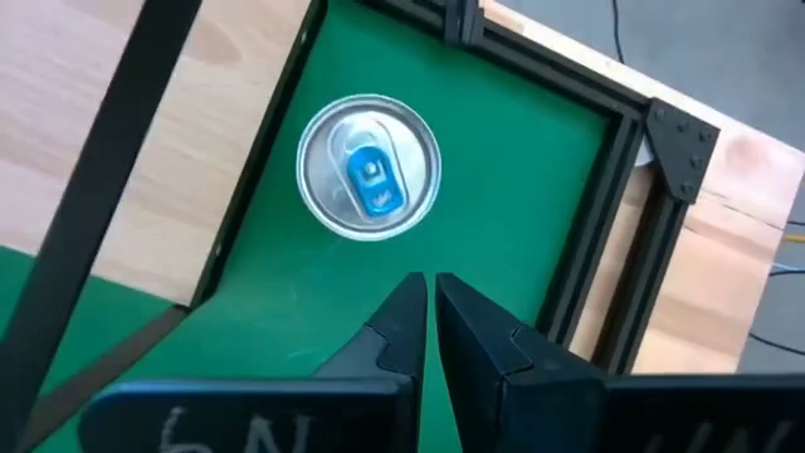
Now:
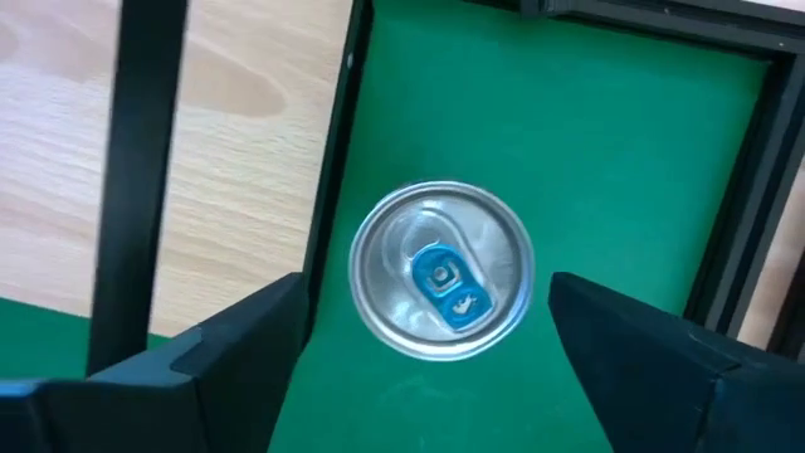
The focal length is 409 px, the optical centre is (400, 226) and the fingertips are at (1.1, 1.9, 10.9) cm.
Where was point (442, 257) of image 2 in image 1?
[374, 155]
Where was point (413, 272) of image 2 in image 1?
[348, 162]
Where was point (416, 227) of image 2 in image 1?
[359, 129]
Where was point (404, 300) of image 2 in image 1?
[335, 187]
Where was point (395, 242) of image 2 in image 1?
[340, 137]
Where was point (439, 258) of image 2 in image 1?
[372, 155]
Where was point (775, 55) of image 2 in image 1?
[611, 114]
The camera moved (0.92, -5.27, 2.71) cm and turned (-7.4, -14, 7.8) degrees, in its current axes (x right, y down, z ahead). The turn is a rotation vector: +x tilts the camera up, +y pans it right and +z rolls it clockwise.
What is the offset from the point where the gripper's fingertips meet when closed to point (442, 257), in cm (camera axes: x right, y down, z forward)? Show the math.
Match in image 1: (374, 155)
Lens distortion: small
Without the rotation = (374, 155) rotated by (7.4, 14, -7.8) degrees = (462, 95)
Disparity in y = 95 - 257 = -162 px
Pixels from centre = 95 - 226 = -131 px
Depth = (focal length × move down - pixels from centre × move ahead) / disparity = (409 × (-5.27) - (-131) × 2.71) / (-162) = (-2155.43 - (-355.01)) / (-162) = -1800.42 / (-162) = 11.1 cm
Right of the camera = (x - centre x) × depth / focal length = (442 - 400) × 11.1 / 409 = 1.1 cm
Down from the camera = (y - centre y) × depth / focal length = (257 - 226) × 11.1 / 409 = 0.8 cm
Offset = (right, down, depth) - fingertips = (1.1, 0.8, 11.1) - (1.1, 1.9, 10.9) = (0.0, -1.1, 0.2) cm
Is that point where the fingertips would close? maybe
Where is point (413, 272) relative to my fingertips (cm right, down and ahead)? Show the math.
Match in image 1: (348, 162)
Lens distortion: small
Without the rotation = (348, 162) rotated by (7.4, 14, -7.8) degrees = (436, 108)
Disparity in y = 108 - 272 = -164 px
Pixels from centre = 108 - 226 = -118 px
Depth = (focal length × move down - pixels from centre × move ahead) / disparity = (409 × (-5.27) - (-118) × 2.71) / (-164) = (-2155.43 - (-319.78)) / (-164) = -1835.65 / (-164) = 11.2 cm
Right of the camera = (x - centre x) × depth / focal length = (413 - 400) × 11.2 / 409 = 0.4 cm
Down from the camera = (y - centre y) × depth / focal length = (272 - 226) × 11.2 / 409 = 1.3 cm
Offset = (right, down, depth) - fingertips = (0.4, 1.3, 11.2) - (1.1, 1.9, 10.9) = (-0.7, -0.6, 0.3) cm
Is that point where the fingertips would close? yes
